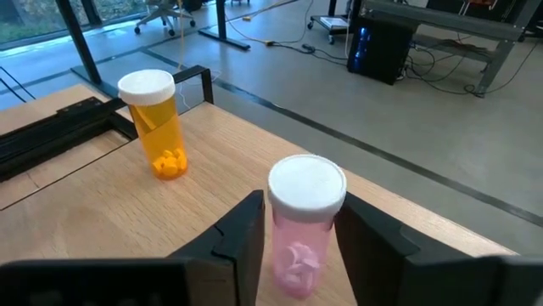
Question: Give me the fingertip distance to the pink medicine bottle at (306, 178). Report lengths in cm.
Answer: about 2.1 centimeters

